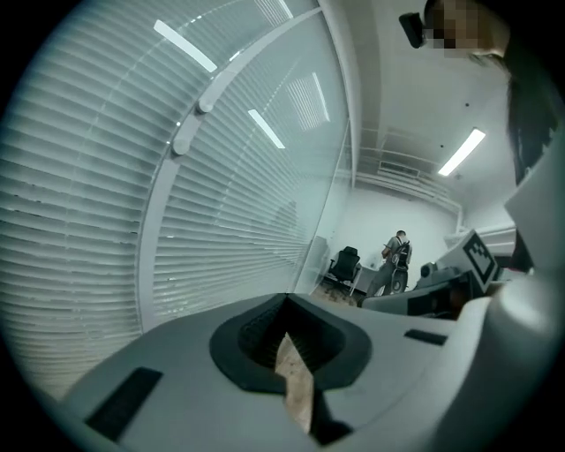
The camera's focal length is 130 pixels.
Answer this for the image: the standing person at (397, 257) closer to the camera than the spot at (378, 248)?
Yep
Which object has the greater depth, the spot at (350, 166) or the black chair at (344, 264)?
The black chair at (344, 264)
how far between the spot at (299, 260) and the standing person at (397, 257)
Roughly 213 centimeters
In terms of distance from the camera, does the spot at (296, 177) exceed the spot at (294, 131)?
Yep
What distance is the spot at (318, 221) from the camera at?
Roughly 124 centimeters
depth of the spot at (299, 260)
Roughly 112 centimeters
